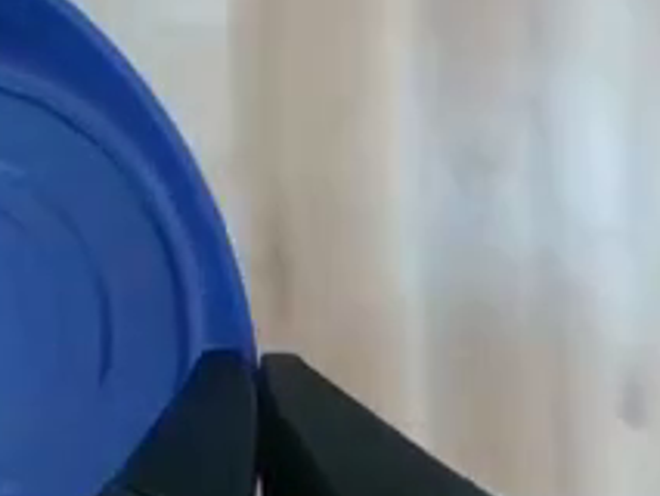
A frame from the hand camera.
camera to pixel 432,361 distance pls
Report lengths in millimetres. 254 mm.
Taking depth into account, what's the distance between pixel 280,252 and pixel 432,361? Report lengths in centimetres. 4.5 cm.
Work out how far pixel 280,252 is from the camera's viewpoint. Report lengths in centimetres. 25.2 cm.
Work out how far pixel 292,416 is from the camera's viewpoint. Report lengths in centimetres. 9.0 cm.
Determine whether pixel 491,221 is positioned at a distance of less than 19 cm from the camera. No.
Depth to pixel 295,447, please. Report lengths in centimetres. 8.5 cm.
